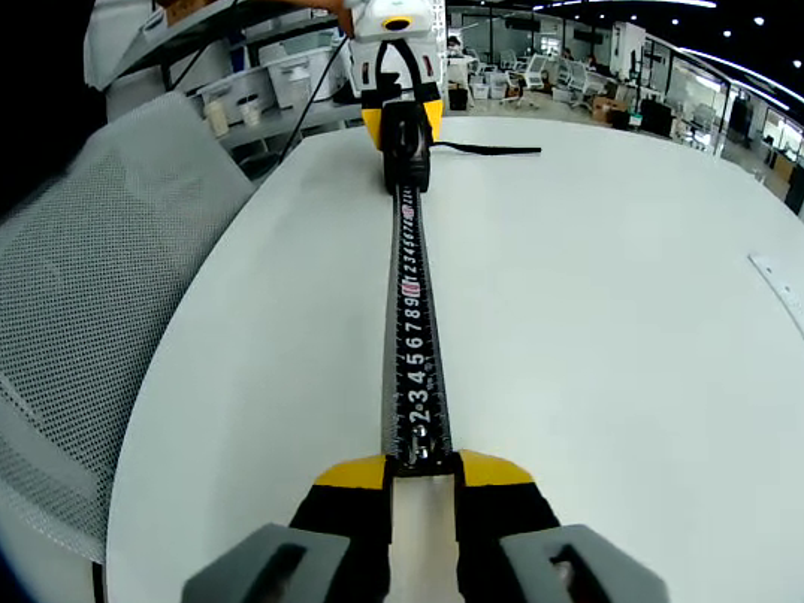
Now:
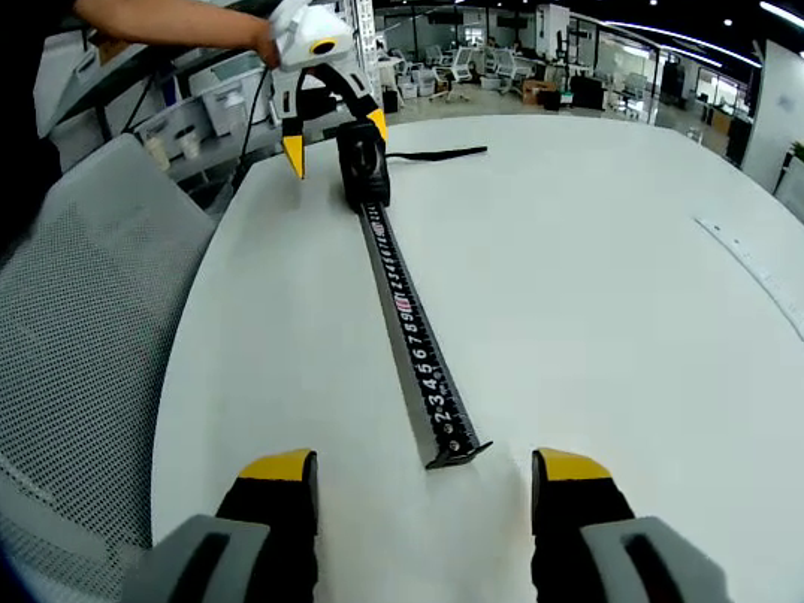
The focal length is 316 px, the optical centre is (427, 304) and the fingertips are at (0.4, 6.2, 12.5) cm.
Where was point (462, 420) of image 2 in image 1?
[441, 421]
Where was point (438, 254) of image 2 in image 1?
[466, 247]
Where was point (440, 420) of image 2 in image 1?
[415, 419]
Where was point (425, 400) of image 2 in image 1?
[400, 396]
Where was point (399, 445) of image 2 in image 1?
[364, 437]
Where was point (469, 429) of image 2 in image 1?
[446, 433]
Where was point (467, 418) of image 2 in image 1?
[446, 420]
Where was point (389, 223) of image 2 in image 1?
[420, 207]
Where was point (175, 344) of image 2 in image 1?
[184, 298]
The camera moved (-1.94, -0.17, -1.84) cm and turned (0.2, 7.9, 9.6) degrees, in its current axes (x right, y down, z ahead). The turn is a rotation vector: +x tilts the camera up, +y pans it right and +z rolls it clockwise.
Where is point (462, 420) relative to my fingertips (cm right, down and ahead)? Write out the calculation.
Match in image 1: (441, 421)
Lens distortion: small
Without the rotation = (441, 421) rotated by (-0.2, -7.9, -9.6) degrees = (417, 422)
Parallax in x = 417 − 462 = -45 px
Pixels from centre = 417 − 427 = -10 px
Depth = (focal length × move right − pixels from centre × move ahead) / parallax = (316 × (-1.94) − (-10) × (-1.84)) / (-45) = (-613.04 − 18.4) / (-45) = -631.44 / (-45) = 14.0 cm
Right of the camera ≈ 1.6 cm
Down from the camera ≈ 5.4 cm
From the fingertips = (right, down, depth) − fingertips = (1.6, 5.4, 14.0) − (0.4, 6.2, 12.5) = (1.2, -0.8, 1.5) cm
If I closed now, would that point be between the fingertips? maybe
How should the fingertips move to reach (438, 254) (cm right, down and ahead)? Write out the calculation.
Match in image 1: (466, 247)
Lens distortion: small
Without the rotation = (466, 247) rotated by (-0.2, -7.9, -9.6) degrees = (413, 246)
Parallax in x = 413 − 438 = -25 px
Pixels from centre = 413 − 427 = -14 px
Depth = (focal length × move right − pixels from centre × move ahead) / parallax = (316 × (-1.94) − (-14) × (-1.84)) / (-25) = (-613.04 − 25.76) / (-25) = -638.8 / (-25) = 25.6 cm
Right of the camera = (x − centre x) × depth / focal length = (438 − 427) × 25.6 / 316 = 0.9 cm
Down from the camera = (y − centre y) × depth / focal length = (254 − 304) × 25.6 / 316 = -4.1 cm
From the fingertips = (right, down, depth) − fingertips = (0.9, -4.1, 25.6) − (0.4, 6.2, 12.5) = (0.5, -10.3, 13.1) cm
If I closed now, would that point be between the fingertips? no
